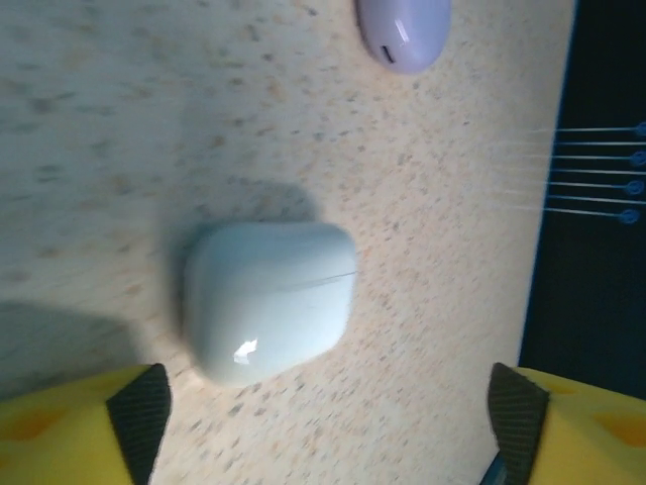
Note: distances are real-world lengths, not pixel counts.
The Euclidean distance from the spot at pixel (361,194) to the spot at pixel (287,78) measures 59 millimeters.
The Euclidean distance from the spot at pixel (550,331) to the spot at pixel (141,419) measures 594 millimeters.
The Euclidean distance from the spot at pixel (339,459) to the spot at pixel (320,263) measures 117 millimeters.
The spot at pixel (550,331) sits 548 millimeters from the camera.
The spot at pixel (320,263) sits 115 millimeters from the camera.
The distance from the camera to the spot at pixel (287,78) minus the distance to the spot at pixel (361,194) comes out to -43 millimeters.
